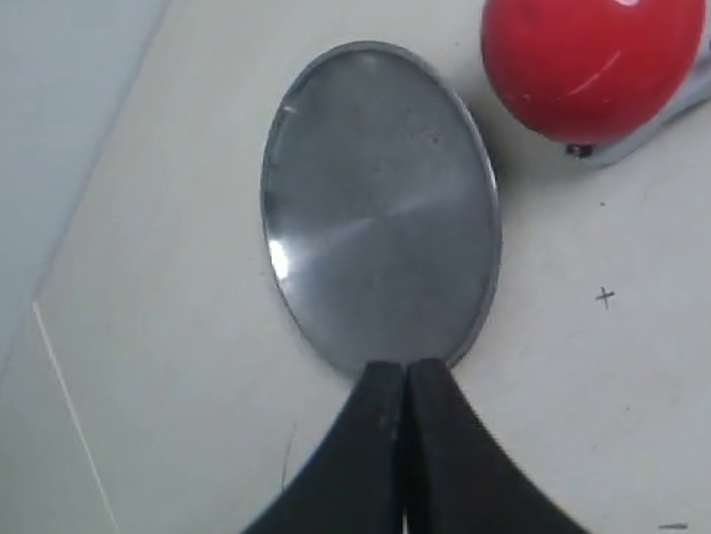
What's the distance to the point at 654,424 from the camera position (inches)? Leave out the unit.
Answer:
12.6
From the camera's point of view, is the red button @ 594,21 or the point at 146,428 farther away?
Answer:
point at 146,428
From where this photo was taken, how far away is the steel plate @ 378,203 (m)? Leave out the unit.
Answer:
0.435
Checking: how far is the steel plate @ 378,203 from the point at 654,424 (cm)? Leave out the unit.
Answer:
19.6
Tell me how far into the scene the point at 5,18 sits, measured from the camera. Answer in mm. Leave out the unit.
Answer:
506
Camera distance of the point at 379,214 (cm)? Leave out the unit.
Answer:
43.5
